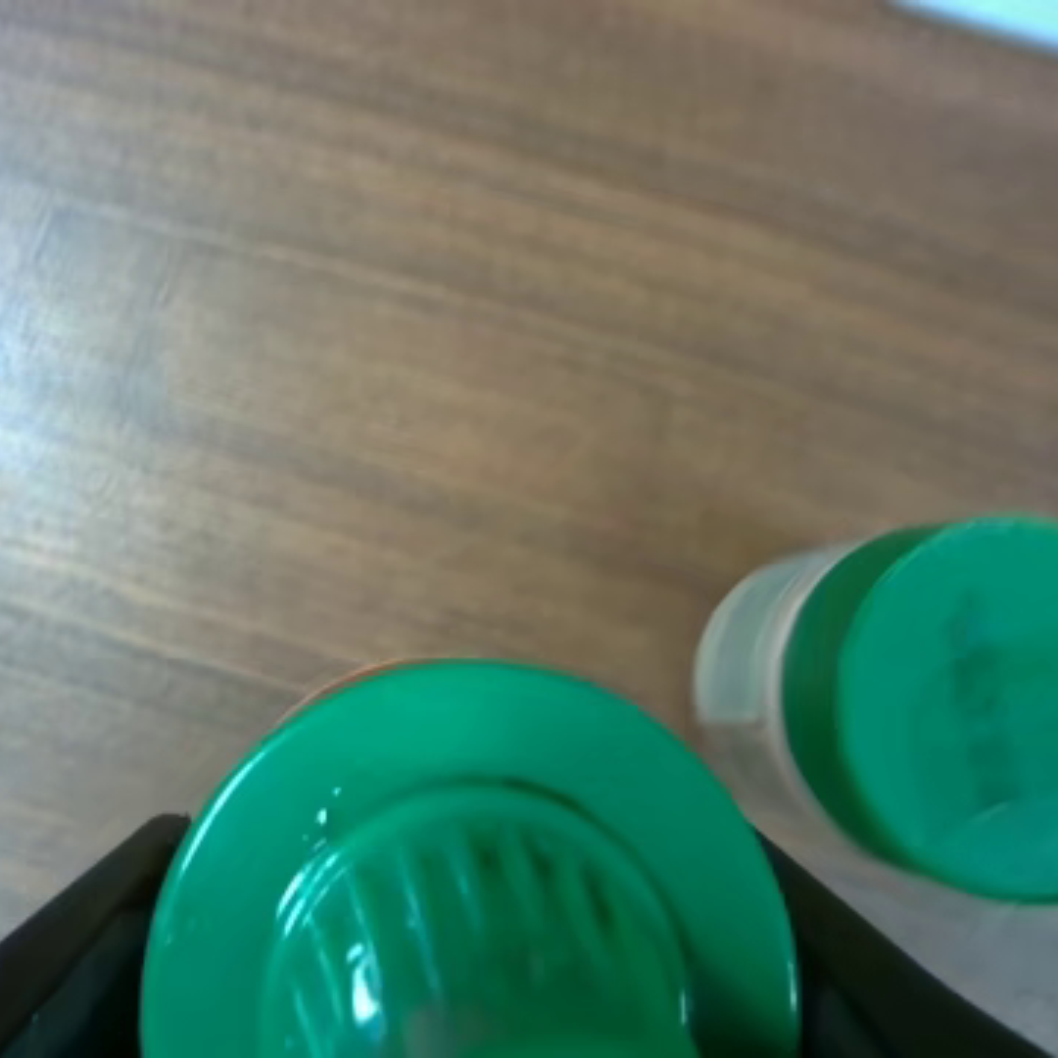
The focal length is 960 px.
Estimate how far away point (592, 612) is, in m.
0.24
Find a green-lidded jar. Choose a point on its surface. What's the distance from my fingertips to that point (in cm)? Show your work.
Where the fingertips would meet: at (443, 868), depth: about 9.5 cm
Green-lidded jar: at (950, 665), depth: about 16.1 cm
Ahead = object depth - fingertip depth = 16.1 - 9.5 = 6.6 cm
Right of the fingertips: about 8.6 cm
Down from the fingertips: about -1.1 cm
Total distance = sqrt(ahead^2 + right^2 + down^2) = sqrt(6.6^2 + 8.6^2 + (-1.1)^2) = 10.9 cm
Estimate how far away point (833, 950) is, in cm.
6.7
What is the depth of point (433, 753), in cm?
7.5
